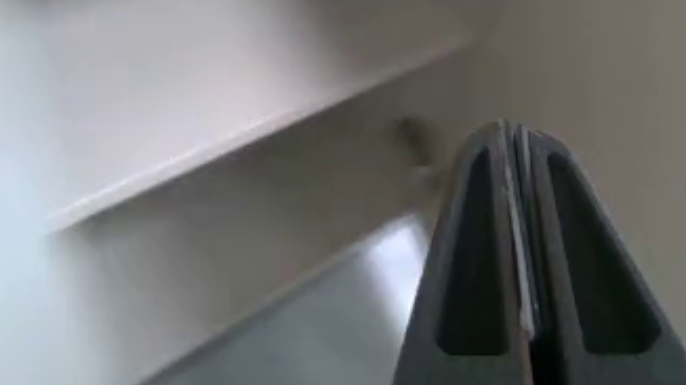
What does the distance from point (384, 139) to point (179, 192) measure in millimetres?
232

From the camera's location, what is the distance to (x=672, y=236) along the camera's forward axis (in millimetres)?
480

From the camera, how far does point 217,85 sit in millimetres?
548

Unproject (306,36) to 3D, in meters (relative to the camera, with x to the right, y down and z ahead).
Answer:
(-0.029, -0.133, 0.598)

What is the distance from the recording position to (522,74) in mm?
565

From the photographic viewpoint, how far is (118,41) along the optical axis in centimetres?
55.5

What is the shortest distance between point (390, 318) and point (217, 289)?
9.72 inches

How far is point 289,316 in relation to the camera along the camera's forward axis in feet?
2.86

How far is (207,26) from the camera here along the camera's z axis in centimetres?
58.3

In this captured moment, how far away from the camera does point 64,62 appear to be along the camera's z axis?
0.53 meters

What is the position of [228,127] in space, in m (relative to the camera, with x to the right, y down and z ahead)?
(-0.081, -0.048, 0.523)

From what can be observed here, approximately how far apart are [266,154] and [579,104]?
434mm

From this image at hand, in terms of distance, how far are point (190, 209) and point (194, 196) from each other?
0.060 feet

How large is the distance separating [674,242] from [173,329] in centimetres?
48.4

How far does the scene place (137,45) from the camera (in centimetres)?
55.6

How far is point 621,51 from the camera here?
0.47 meters

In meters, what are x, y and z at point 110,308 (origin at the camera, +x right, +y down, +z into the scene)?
(-0.220, 0.112, 0.713)
